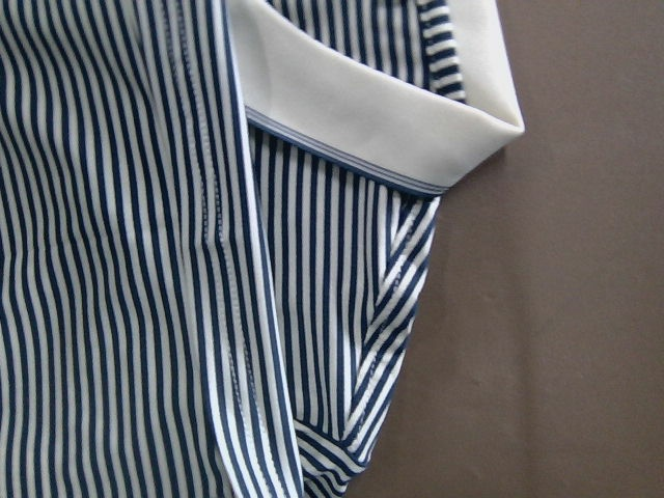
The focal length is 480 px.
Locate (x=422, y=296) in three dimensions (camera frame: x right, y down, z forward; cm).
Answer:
(3.8, 2.1, 20.3)

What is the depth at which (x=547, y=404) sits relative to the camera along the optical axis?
0.202 m

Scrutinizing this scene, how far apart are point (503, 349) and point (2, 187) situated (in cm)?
22.7

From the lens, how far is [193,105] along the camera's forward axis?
0.639 feet

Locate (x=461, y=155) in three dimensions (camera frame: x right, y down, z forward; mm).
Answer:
(50, -36, 189)

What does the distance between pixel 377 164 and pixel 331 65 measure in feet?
0.144

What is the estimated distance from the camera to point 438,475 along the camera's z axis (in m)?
0.206

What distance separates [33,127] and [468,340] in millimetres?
205

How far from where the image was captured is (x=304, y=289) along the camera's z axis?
0.202m

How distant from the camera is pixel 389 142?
0.193m

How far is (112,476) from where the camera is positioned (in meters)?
0.207

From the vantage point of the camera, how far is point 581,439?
0.661ft

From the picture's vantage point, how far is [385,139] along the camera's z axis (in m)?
0.193

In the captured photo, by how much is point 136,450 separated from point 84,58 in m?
0.168

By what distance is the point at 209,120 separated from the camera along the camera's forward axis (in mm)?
194

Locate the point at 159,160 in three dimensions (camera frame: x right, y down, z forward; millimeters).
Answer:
(-73, -37, 201)

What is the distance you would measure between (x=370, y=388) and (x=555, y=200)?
0.359 feet

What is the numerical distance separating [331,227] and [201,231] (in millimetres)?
53
